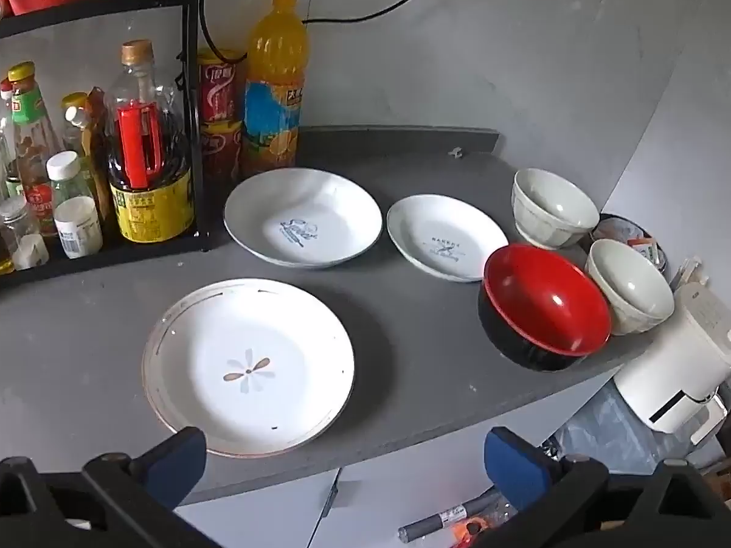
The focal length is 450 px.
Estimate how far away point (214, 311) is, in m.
0.453
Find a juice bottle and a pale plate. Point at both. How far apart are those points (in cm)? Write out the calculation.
Juice bottle: pixel (278, 39), depth ≈ 47.3 cm
Pale plate: pixel (252, 364), depth ≈ 43.5 cm
Gap in the image plane ≈ 39.1 cm
Depth gap = 47.3 − 43.5 = 3.8 cm
Straight-line distance = √(gap in the image plane² + depth gap²) = √(39.1² + 3.8²) = 39.3 cm
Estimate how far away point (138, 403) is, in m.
0.391
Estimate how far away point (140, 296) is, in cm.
47.1
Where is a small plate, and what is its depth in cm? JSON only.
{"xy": [444, 235], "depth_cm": 61.4}
